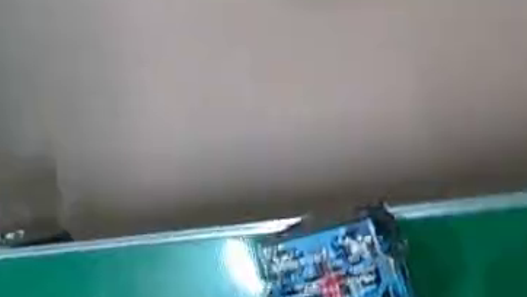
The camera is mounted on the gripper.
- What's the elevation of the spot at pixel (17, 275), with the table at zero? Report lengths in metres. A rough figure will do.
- 0.07 meters
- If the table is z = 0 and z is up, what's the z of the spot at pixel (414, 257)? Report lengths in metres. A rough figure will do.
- 0.07 meters
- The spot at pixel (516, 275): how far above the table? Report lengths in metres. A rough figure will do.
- 0.07 meters
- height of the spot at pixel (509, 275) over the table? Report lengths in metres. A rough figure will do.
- 0.07 meters
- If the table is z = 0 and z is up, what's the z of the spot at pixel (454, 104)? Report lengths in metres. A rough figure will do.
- 0.00 meters
